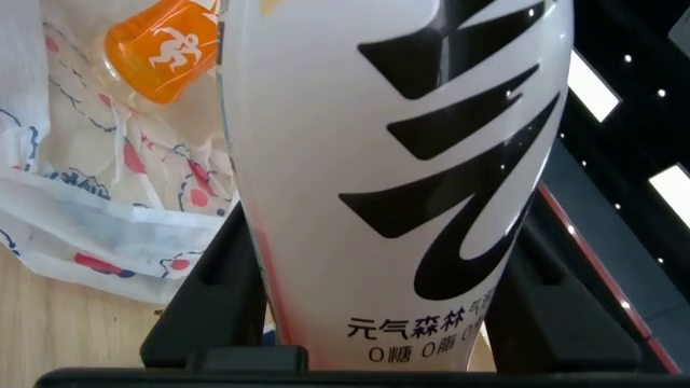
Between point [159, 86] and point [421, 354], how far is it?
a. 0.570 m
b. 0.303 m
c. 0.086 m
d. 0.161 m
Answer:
b. 0.303 m
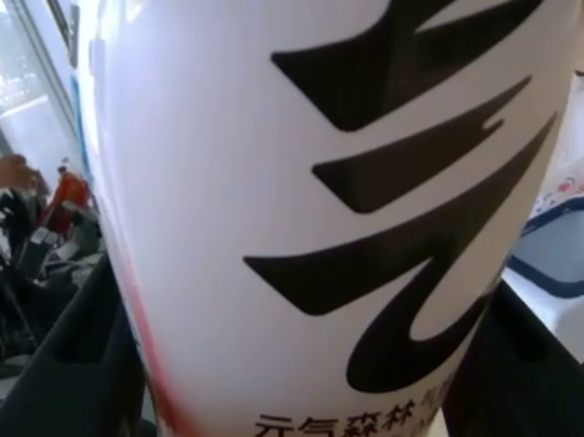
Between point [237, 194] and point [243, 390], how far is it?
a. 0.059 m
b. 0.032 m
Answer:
b. 0.032 m
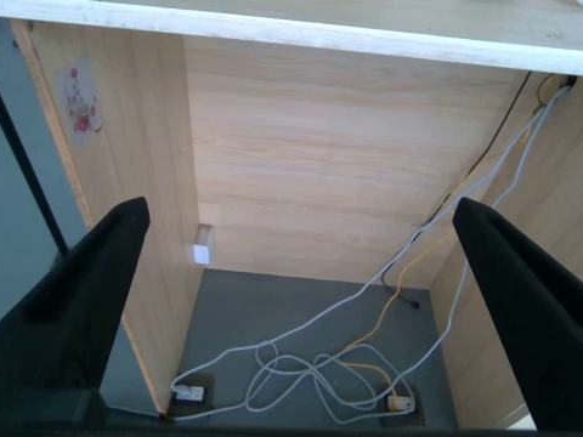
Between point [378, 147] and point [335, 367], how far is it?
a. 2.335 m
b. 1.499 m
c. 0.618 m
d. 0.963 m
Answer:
c. 0.618 m
